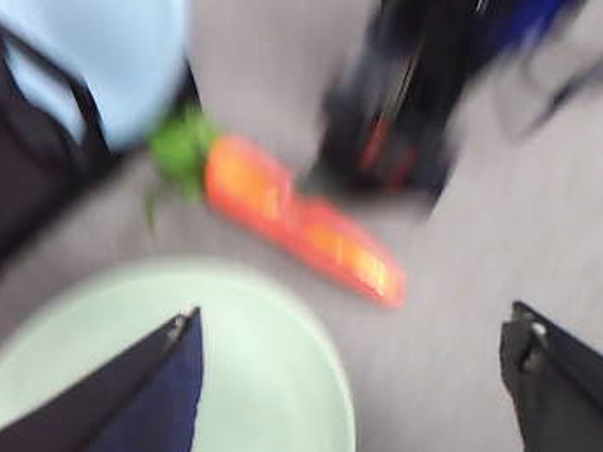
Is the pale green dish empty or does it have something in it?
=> It looks empty
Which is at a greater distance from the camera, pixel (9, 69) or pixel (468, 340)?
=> pixel (9, 69)
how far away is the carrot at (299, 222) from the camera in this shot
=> roughly 18.8in
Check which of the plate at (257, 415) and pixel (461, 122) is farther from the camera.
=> pixel (461, 122)
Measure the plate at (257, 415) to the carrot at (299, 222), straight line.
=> roughly 4.5in
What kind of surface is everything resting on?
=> A plain greyish-beige surface
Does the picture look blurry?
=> Yes, much of the picture is blurred.
